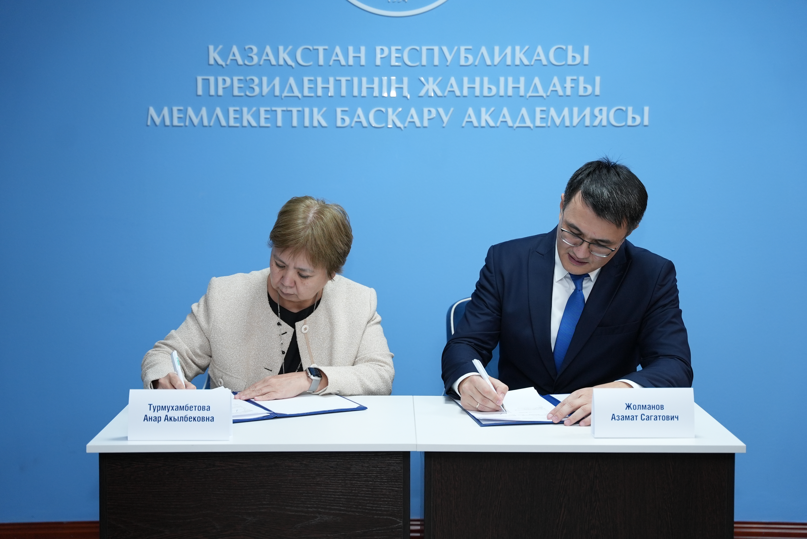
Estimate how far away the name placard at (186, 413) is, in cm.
264.1
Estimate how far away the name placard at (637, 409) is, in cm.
266.3
